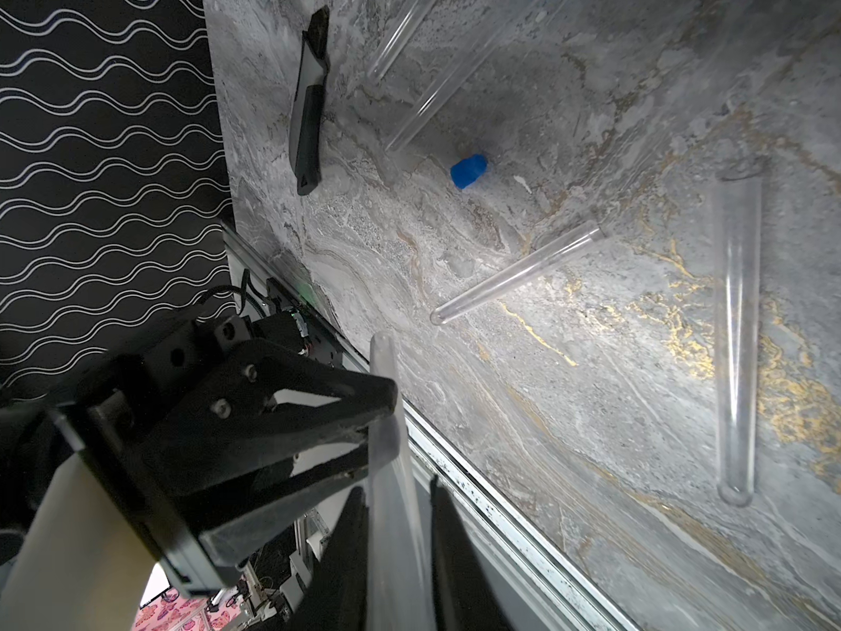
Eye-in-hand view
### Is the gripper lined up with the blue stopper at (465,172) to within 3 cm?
no

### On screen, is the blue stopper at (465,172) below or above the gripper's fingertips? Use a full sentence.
In the photo, the blue stopper at (465,172) is above the gripper's fingertips.

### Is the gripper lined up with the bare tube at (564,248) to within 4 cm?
no

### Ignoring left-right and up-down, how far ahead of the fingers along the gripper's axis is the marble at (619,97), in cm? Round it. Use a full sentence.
To be level with the marble at (619,97), the gripper must still advance 13 cm.

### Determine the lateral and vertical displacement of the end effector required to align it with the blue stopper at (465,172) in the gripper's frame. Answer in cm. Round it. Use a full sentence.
In gripper coordinates, pointing the fingers straight at the blue stopper at (465,172) calls for a shift of 4 cm right and 6 cm up.

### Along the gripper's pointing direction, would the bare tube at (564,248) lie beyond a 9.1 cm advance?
yes

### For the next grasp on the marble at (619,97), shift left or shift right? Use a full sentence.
With respect to the fingers, the marble at (619,97) is located on the right.

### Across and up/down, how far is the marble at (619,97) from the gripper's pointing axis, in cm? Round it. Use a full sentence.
Aligning the claw with the marble at (619,97) in gripper coordinates takes 10 cm right and 10 cm up.

